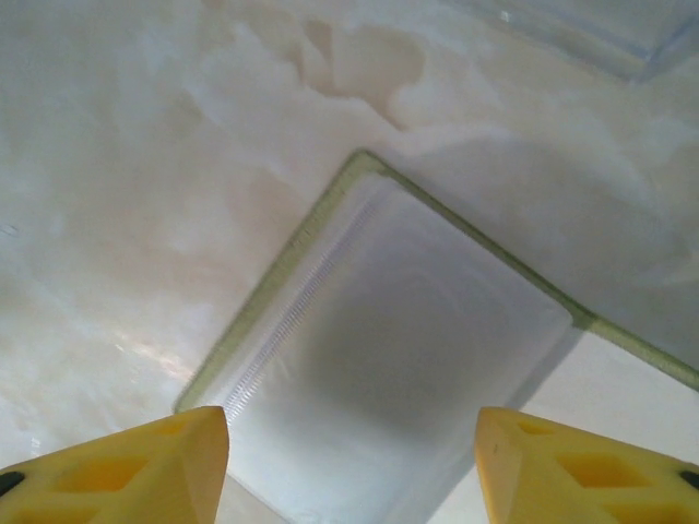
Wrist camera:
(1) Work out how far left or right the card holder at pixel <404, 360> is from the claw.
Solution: Right by 0.7 in
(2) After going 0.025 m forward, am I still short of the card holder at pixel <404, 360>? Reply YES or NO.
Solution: YES
